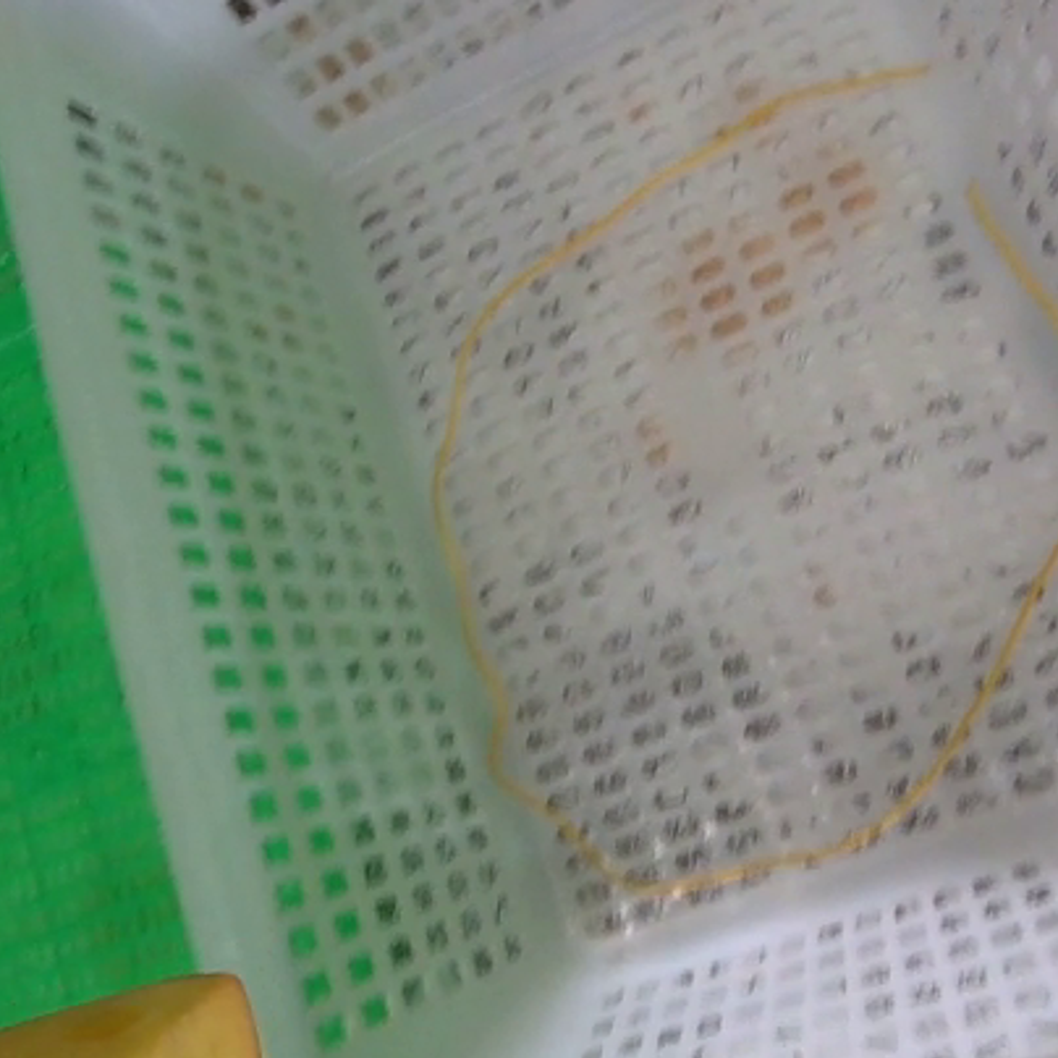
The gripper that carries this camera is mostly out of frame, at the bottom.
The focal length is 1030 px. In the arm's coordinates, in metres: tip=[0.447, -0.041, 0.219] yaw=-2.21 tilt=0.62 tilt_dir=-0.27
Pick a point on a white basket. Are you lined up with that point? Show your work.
White basket: pixel (273, 202)
Going straight down, the gripper lands at: (838, 848)
Gap right in the image ≈ -0.162 m
Gap up in the image ≈ 0.199 m
Image right, in the arm's axes = (cos(yaw), sin(yaw)) = (cos(-2.21), sin(-2.21)) = (-0.597, -0.803)
Image up, in the arm's axes = (-sin(yaw), cos(yaw)) = (0.803, -0.597)
Move = gap right × image right + gap up × image up = -0.162 × (-0.597, -0.803) + 0.199 × (0.803, -0.597) = (0.257, 0.011) m
Goal = tip + move = (0.447, -0.041) + (0.257, 0.011) = (0.704, -0.030) m
Length of the move = √(0.257² + 0.011²) = 0.257 m
Lined up (within 0.02 m)? 0.257 ≥ 0.02, so no
